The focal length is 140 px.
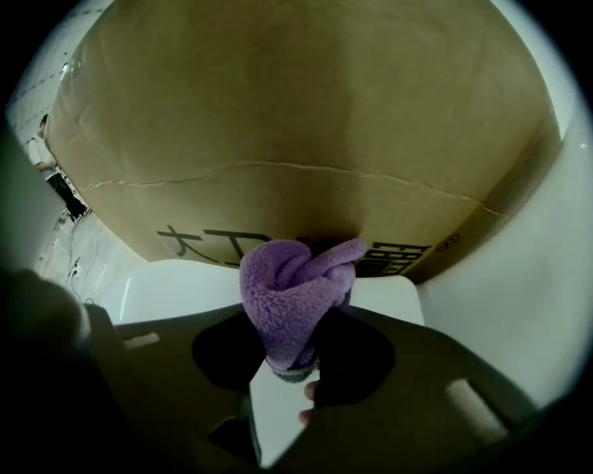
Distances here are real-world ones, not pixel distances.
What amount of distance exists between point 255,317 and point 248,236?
0.253 feet

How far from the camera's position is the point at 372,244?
0.408ft

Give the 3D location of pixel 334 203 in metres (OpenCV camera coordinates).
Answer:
(0.027, -0.019, 0.092)

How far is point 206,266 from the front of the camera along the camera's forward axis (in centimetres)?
16.2

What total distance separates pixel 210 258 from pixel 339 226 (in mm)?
171

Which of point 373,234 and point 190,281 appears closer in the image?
point 373,234

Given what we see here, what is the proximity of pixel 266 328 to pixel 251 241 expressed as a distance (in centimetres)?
8.4

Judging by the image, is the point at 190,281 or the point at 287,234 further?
the point at 190,281

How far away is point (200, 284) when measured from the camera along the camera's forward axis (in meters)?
0.150

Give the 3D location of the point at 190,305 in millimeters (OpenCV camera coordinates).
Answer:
(-129, 93, 137)

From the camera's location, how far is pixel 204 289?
148mm

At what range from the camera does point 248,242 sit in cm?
13.6

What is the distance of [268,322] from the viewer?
6.7 centimetres

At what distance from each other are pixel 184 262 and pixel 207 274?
0.140 feet

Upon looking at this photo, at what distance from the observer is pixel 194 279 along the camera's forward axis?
0.502ft

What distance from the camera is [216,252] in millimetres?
161
